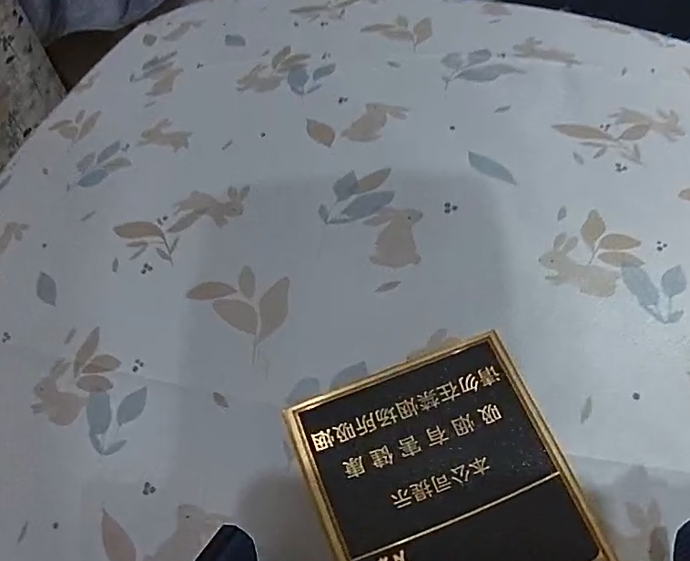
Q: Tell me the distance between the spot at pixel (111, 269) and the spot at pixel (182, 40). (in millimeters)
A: 158 mm
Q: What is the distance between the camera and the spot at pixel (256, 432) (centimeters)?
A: 14.1 cm
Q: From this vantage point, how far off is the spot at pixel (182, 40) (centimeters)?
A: 28.1 cm
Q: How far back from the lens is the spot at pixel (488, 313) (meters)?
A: 0.149 m
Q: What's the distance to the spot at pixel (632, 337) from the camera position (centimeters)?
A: 13.7 cm
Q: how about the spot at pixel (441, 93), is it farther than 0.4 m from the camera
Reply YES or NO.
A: NO
